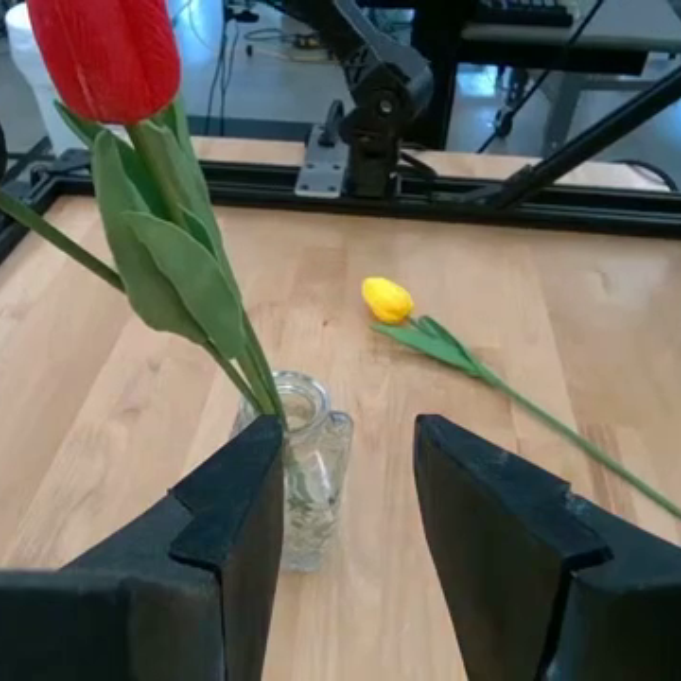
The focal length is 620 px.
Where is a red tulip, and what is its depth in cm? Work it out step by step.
Position in the image: (106, 40)
Edges: (46, 62), (178, 62)
Span in the image = 178 - 46 = 132 px
Physical span ≈ 3.2 cm
Depth = focal length * physical span / span in the image = 620 * 3.2 / 132 = 15.0 cm
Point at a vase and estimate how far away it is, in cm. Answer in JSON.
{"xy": [313, 456], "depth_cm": 31.1}
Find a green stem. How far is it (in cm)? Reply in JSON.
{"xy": [488, 377], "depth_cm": 49.6}
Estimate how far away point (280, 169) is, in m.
0.736
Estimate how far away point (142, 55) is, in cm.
15.0
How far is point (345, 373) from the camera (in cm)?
50.9
